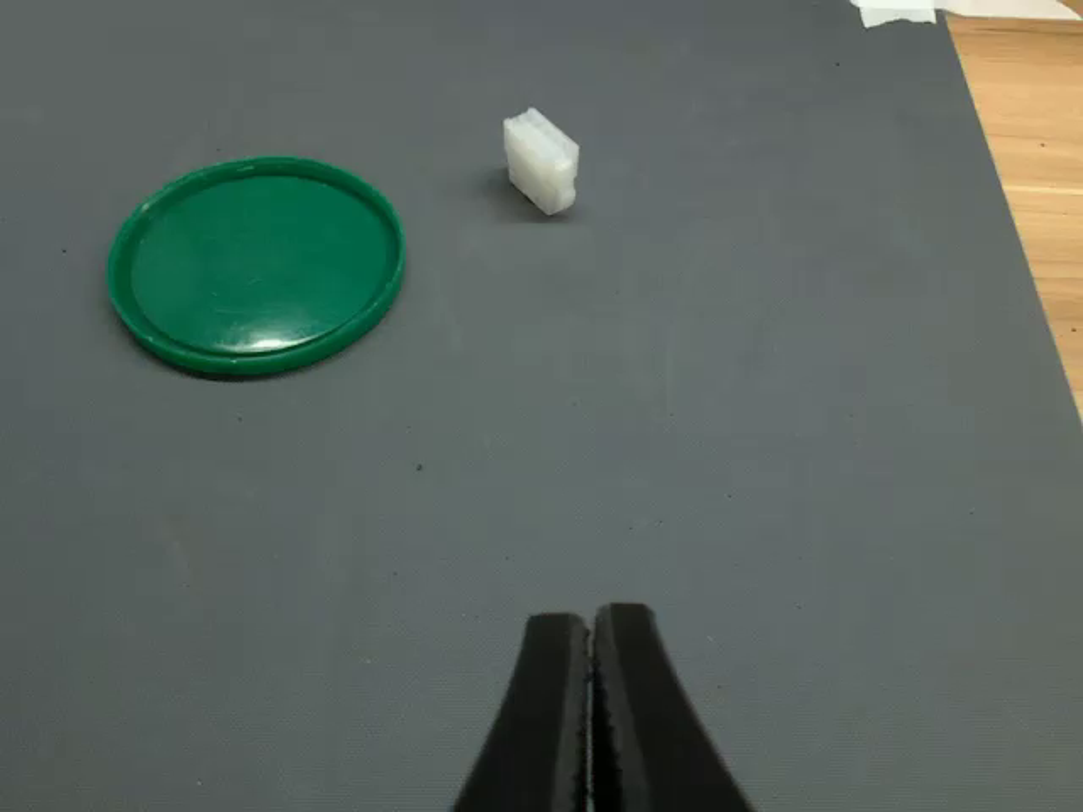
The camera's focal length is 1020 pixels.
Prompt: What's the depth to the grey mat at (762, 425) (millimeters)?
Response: Its depth is about 290 millimeters.

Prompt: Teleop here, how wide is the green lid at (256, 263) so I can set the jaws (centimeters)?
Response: About 8.7 centimeters.

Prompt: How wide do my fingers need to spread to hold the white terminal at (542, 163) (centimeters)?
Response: It measures about 3.3 centimeters.

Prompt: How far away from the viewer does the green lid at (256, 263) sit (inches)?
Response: Depth: 12.5 inches.

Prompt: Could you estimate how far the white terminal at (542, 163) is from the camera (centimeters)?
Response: Approximately 32.5 centimeters.

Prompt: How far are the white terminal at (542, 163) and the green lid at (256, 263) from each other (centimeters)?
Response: I'd say 9.4 centimeters.

